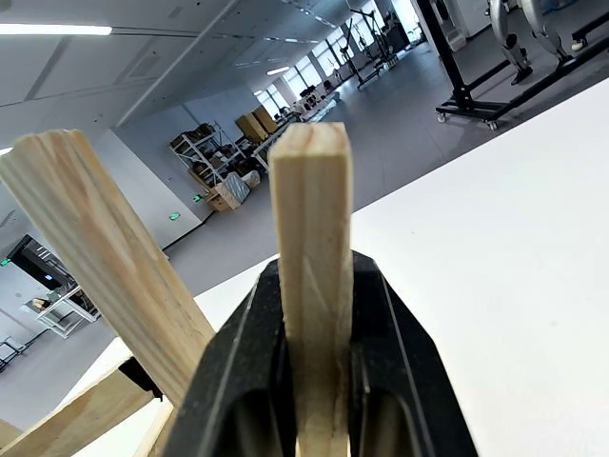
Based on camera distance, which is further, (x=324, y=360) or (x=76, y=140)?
(x=76, y=140)

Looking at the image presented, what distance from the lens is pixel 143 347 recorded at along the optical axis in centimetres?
12.3

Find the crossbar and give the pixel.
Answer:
(309,239)

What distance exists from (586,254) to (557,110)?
0.23 m

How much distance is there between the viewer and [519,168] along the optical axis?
30.0cm

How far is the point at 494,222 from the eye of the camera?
267 mm

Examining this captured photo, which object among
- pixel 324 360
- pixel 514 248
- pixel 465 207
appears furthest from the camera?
pixel 465 207

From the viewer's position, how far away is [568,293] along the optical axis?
7.15 inches

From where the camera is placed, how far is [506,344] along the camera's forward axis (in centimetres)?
18.1

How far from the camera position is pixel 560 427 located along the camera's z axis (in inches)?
5.31

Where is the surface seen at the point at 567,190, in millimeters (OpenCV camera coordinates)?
(212, -43, 242)

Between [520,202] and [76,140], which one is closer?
[76,140]

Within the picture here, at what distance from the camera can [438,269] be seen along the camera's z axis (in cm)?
26.4

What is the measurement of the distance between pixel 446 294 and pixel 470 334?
43mm

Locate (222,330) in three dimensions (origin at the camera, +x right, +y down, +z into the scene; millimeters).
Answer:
(-21, 20, 66)

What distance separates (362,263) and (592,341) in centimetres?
16.6

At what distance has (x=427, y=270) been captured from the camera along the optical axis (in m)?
0.27
